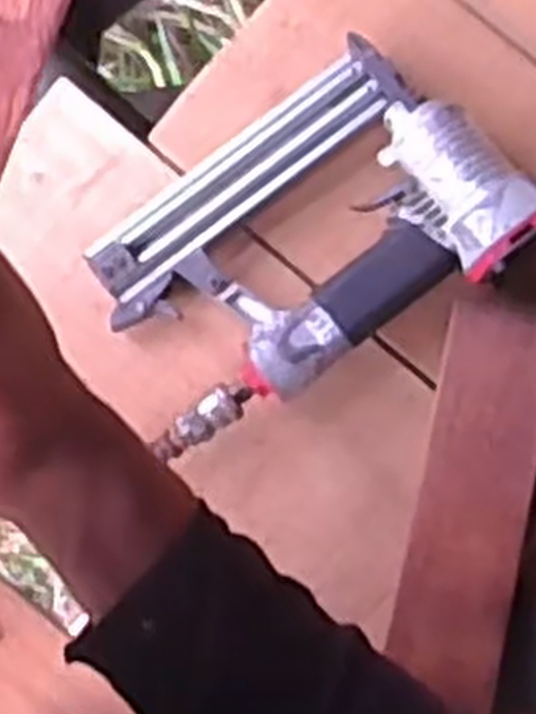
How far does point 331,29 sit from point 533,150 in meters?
0.147

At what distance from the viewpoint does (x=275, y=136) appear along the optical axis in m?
0.696

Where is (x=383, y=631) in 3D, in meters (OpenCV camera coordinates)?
(0.064, 0.152, 0.654)

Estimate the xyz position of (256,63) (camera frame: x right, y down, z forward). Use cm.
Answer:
(-0.7, -18.2, 73.2)

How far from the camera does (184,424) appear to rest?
678 millimetres

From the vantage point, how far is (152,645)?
0.369 meters

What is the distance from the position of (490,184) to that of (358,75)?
10.8cm

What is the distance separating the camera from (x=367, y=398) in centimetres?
70.3

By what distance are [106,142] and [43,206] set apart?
0.054 m

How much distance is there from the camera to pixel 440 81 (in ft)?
2.363

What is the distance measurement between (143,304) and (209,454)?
0.096m

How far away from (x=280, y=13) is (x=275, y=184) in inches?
4.64

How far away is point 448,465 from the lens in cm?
65.6

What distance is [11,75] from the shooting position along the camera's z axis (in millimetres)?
262

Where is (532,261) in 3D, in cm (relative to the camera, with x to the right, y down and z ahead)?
(15.2, -5.5, 67.0)

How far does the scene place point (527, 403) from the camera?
663 millimetres

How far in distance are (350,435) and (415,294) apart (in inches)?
3.75

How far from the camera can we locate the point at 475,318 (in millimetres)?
676
